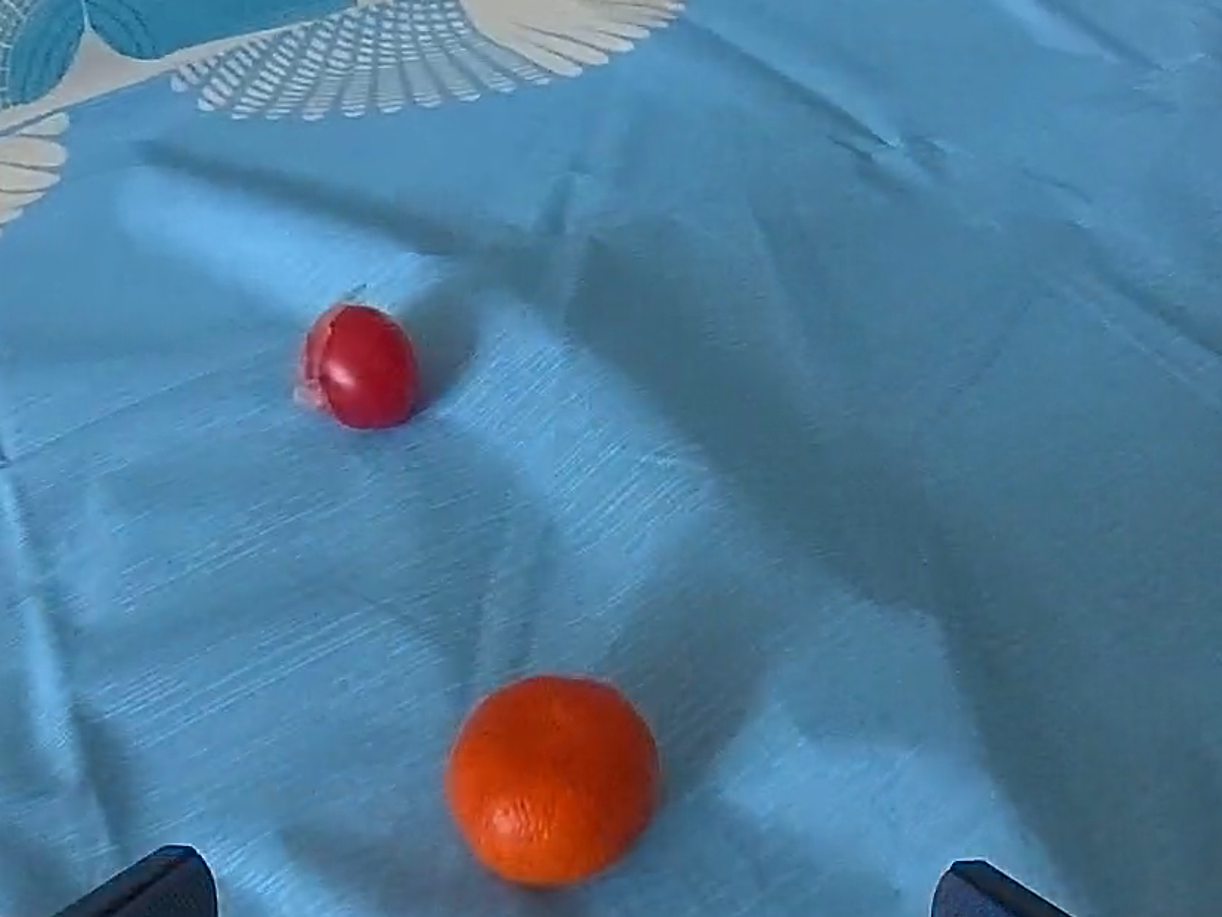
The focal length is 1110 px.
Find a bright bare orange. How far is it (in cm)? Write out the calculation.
Position in the image: (555, 764)
Endpoints: (446, 781), (657, 781)
Span in pixels = 657 - 446 = 211 px
Real span: about 3.5 cm
Depth = focal length * real span / span in pixels = 1110 * 3.5 / 211 = 18.4 cm
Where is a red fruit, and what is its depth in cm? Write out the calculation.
Position in the image: (359, 363)
Endpoints: (359, 304), (359, 427)
Span in pixels = 427 - 304 = 123 px
Real span: about 3.0 cm
Depth = focal length * real span / span in pixels = 1110 * 3.0 / 123 = 27.1 cm
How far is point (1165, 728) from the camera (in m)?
0.199
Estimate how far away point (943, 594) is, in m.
0.222
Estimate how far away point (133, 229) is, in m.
0.343
